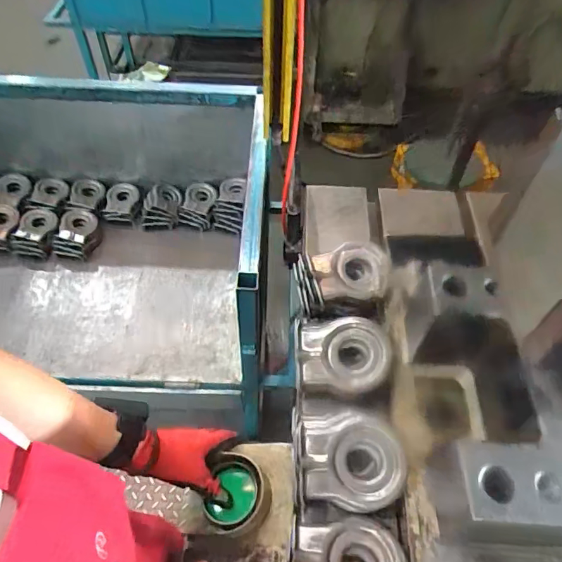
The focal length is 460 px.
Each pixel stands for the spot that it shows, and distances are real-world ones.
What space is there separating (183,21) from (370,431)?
1.622 m

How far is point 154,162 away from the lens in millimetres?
1223

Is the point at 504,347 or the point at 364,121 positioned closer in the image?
the point at 504,347

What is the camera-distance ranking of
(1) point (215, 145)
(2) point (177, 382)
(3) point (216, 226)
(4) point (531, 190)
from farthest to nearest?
1. (3) point (216, 226)
2. (1) point (215, 145)
3. (2) point (177, 382)
4. (4) point (531, 190)

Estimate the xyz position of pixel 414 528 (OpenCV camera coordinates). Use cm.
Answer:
(14.4, 26.7, 49.9)

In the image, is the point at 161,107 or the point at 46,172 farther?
the point at 46,172

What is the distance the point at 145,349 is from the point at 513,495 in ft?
3.016

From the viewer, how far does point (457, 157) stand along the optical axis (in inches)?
81.21

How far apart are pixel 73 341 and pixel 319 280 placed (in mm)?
737

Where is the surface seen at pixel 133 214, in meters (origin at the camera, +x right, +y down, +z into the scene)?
(-0.399, -0.181, 1.256)

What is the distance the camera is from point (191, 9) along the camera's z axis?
157.9 centimetres

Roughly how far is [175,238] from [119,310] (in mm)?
240

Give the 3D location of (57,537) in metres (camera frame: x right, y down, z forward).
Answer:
(-0.121, 0.138, 0.250)

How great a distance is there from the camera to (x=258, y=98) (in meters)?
1.035

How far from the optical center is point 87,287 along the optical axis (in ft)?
3.852

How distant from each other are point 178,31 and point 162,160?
0.755m

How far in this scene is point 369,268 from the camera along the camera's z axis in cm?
68.2

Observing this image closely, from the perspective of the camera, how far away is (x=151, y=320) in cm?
116.5

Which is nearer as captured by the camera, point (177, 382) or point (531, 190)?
point (531, 190)

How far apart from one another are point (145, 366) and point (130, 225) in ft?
1.312

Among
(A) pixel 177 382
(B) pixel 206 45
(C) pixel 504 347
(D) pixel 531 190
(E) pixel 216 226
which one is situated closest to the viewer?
(D) pixel 531 190

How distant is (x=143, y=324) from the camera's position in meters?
1.158

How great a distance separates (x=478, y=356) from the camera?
499 mm
